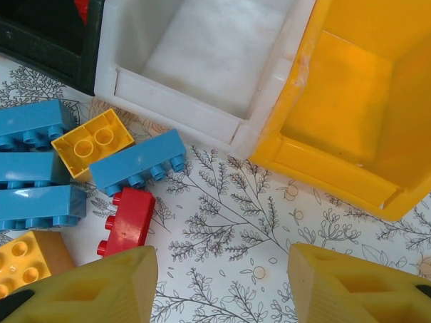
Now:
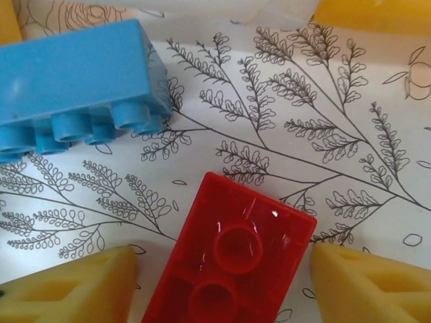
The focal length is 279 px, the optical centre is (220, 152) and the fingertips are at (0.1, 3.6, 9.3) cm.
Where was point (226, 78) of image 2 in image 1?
[212, 168]
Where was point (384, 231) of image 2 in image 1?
[261, 253]
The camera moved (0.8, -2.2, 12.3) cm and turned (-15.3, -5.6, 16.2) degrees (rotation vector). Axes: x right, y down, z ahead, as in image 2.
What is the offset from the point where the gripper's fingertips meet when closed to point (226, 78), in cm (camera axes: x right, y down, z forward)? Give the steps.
Match in image 1: (212, 168)
Lens distortion: small
With the camera's turn undone = (212, 168) rotated by (15.3, 5.6, -16.2) degrees = (233, 91)
Shift in y = 91 - 78 = 13 px
Pixels from centre = 91 - 152 = -61 px
Depth = (focal length × move down - pixels from centre × move ahead) / shift = (279 × (-2.2) - (-61) × 12.3) / 13 = (-613.8 - (-750.3)) / 13 = 136.5 / 13 = 10.5 cm
Right of the camera = (x - centre x) × depth / focal length = (226 - 220) × 10.5 / 279 = 0.2 cm
Down from the camera = (y - centre y) × depth / focal length = (78 - 152) × 10.5 / 279 = -2.8 cm
Offset = (right, down, depth) - fingertips = (0.2, -2.8, 10.5) - (0.1, 3.6, 9.3) = (0.1, -6.4, 1.2) cm
Between the fingers? no
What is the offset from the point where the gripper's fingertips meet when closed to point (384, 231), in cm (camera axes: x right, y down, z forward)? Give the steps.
Match in image 1: (261, 253)
Lens distortion: small
With the camera's turn undone = (261, 253) rotated by (15.3, 5.6, -16.2) degrees = (302, 158)
Shift in x = 302 - 384 = -82 px
Pixels from centre = 302 - 220 = 82 px
Depth = (focal length × move right - pixels from centre × move ahead) / shift = (279 × 0.8 - 82 × 12.3) / (-82) = (223.2 - 1008.6) / (-82) = -785.4 / (-82) = 9.6 cm
Right of the camera = (x - centre x) × depth / focal length = (384 - 220) × 9.6 / 279 = 5.6 cm
Down from the camera = (y - centre y) × depth / focal length = (231 - 152) × 9.6 / 279 = 2.7 cm
Offset = (right, down, depth) - fingertips = (5.6, 2.7, 9.6) - (0.1, 3.6, 9.3) = (5.5, -0.9, 0.3) cm
Between the fingers? no
